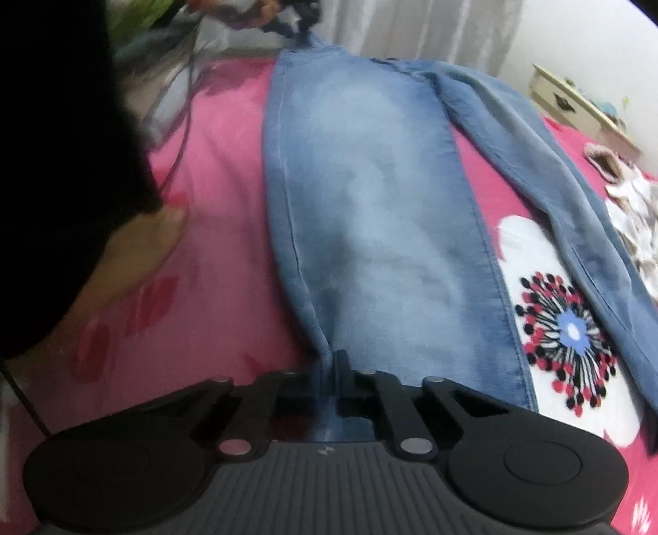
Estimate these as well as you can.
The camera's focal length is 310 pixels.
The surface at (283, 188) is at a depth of 23.9 centimetres.
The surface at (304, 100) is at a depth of 33.1 centimetres.
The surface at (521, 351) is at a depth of 17.2 centimetres.
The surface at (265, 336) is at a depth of 17.1 centimetres.
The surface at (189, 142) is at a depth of 27.3 centimetres.
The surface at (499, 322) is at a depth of 18.7 centimetres.
